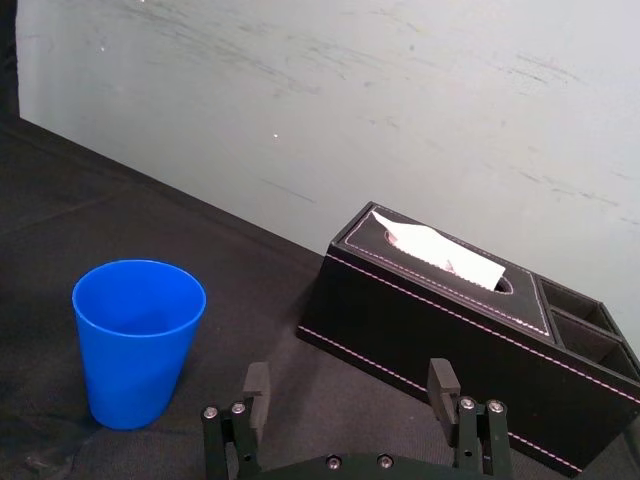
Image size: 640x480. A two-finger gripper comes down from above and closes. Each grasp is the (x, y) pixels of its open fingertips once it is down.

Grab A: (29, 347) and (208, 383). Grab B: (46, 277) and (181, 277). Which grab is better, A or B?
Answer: A

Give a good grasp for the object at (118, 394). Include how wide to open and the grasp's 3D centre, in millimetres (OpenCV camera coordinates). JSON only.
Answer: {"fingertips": [[48, 331], [216, 335]], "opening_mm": 85, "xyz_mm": [-103, 49, 217]}

